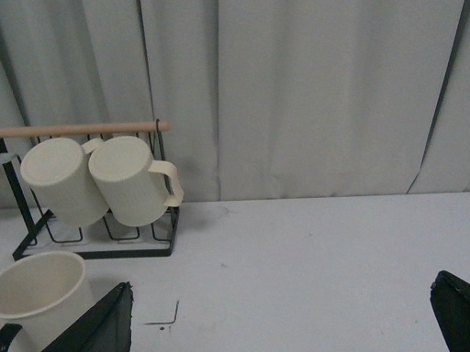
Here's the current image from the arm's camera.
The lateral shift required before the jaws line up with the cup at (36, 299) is 23.3 centimeters to the left.
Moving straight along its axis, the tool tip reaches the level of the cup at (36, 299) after 22.0 centimeters.
